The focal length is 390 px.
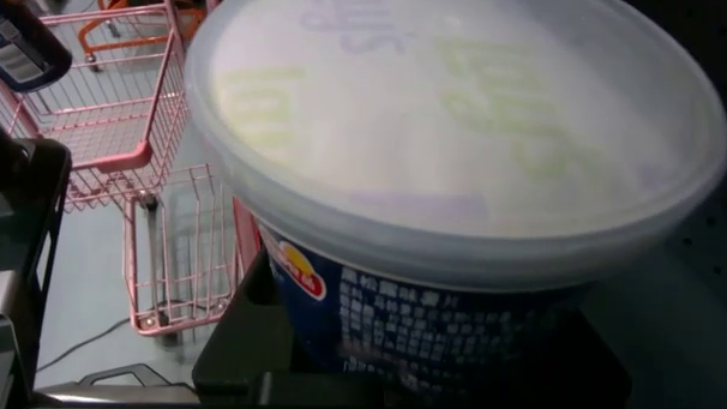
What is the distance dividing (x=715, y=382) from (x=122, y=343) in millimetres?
1247

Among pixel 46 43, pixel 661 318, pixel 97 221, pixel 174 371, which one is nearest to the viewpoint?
pixel 661 318

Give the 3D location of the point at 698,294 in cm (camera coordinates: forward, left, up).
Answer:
(27.3, -22.9, -6.1)

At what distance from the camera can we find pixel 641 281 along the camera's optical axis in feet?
0.913

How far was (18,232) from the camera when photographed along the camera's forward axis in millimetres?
421

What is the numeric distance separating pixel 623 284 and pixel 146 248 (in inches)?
50.93

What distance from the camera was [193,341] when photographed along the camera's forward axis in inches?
41.26

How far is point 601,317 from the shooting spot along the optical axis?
26.5cm

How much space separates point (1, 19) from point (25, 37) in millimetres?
18

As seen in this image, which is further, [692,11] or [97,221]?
[97,221]

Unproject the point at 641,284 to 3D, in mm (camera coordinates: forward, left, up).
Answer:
(276, -193, -56)

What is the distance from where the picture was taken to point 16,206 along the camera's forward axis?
17.17 inches

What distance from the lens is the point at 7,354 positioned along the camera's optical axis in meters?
0.366

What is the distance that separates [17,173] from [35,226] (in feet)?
0.251

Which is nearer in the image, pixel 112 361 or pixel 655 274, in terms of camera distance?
pixel 655 274

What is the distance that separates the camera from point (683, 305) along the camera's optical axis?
268mm

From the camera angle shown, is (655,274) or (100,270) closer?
(655,274)

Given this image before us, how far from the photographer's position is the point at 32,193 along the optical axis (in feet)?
1.475

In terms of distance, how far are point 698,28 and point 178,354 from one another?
117.2cm

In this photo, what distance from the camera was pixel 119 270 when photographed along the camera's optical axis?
121.2cm

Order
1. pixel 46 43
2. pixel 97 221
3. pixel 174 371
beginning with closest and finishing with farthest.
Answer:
pixel 46 43
pixel 174 371
pixel 97 221

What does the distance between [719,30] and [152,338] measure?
1.248 meters

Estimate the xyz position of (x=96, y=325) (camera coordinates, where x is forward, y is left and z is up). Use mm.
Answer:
(1124, 774, -352)
